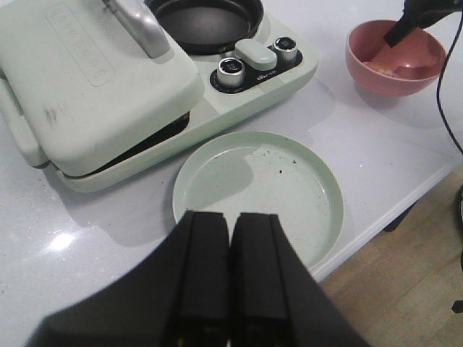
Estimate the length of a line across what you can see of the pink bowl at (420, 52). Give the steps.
Real span: about 12.6 cm
Opposite edges: (346, 45), (438, 73)
Span in the image = sqrt((438 - 346)^2 + (73 - 45)^2) = 96 px
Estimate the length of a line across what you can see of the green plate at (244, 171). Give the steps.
Real span: about 18.2 cm
Opposite edges: (185, 162), (342, 218)
Span in the image = sqrt((342 - 185)^2 + (218 - 162)^2) = 167 px
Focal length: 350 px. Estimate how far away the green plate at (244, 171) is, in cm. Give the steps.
Depth = focal length * real span / span in the image = 350 * 18.2 / 167 = 38.1 cm
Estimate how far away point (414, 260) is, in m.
1.165
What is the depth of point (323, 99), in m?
0.506
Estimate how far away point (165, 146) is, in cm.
37.7
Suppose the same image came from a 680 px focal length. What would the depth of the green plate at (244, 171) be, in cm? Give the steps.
Depth = focal length * real span / span in the image = 680 * 18.2 / 167 = 74.1 cm
